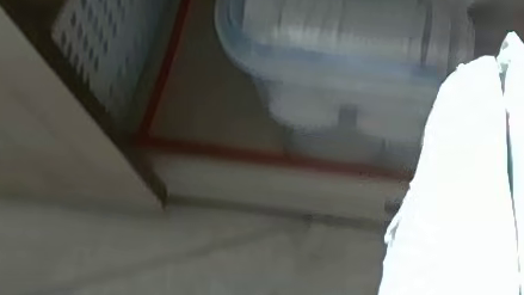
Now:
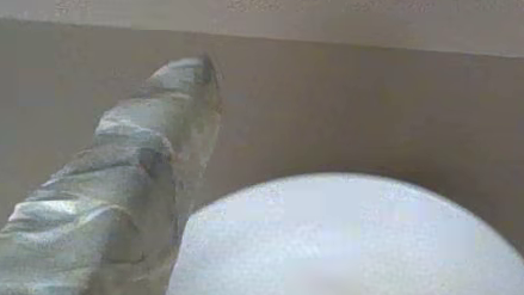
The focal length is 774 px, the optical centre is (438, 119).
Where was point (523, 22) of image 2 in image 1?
out of view
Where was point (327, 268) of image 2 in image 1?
out of view
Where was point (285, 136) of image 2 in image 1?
out of view
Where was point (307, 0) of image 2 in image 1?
out of view
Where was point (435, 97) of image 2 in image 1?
out of view
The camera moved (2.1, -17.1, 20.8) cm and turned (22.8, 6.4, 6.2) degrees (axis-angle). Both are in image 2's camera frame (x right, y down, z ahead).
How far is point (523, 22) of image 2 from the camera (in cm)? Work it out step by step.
In image 1: out of view, so can't triangulate
Depth by eye ≈ 37.2 cm
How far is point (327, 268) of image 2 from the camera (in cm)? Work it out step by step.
In image 1: out of view, so can't triangulate
Depth by eye ≈ 24.3 cm
